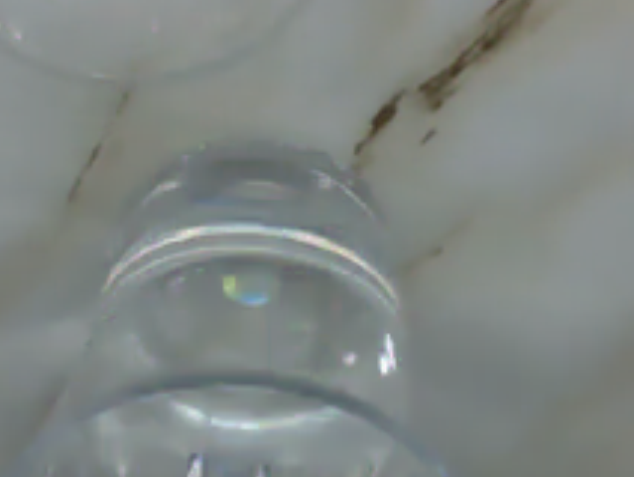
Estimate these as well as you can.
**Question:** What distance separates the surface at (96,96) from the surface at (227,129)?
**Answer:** 1.3 inches

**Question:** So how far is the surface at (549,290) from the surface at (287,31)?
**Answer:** 3.9 inches

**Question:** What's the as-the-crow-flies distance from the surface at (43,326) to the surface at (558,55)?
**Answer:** 5.9 inches

